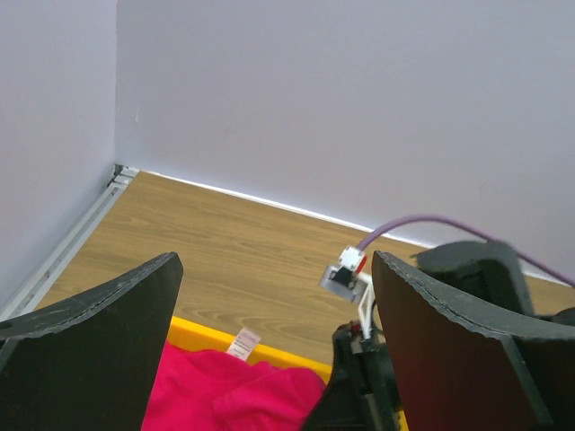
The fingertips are 31.6 cm off the work surface.
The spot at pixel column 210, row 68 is 23.1 cm above the work surface.
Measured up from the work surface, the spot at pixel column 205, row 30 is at 28.9 cm.
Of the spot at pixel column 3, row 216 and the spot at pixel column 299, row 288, the spot at pixel column 3, row 216 is higher.
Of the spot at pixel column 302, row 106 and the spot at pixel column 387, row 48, the spot at pixel column 387, row 48 is higher.
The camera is 41.4 cm above the work surface.
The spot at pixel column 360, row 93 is 27.1 cm above the work surface.
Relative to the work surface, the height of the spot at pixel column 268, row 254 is 0.0 cm.
